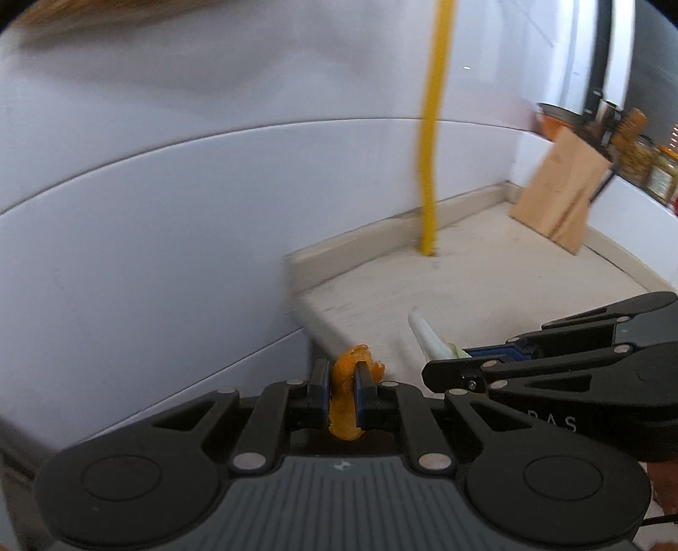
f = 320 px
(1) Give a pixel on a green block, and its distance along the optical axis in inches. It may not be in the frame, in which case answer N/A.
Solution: N/A
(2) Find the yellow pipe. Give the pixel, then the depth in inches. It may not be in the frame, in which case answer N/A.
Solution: column 432, row 148, 13.1 in
